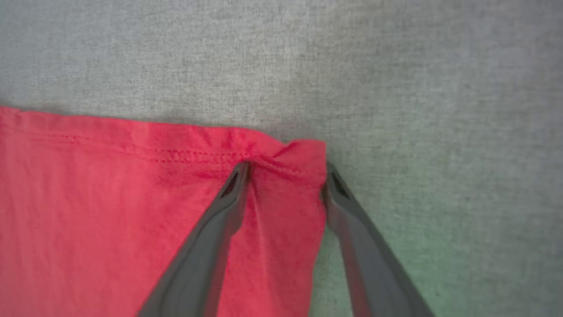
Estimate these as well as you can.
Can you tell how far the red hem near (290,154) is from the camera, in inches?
4
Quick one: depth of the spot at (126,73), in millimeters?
113
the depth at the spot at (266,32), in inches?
4
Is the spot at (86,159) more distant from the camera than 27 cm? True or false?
False.
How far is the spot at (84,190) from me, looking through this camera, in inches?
5
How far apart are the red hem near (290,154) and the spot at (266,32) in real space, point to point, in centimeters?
5
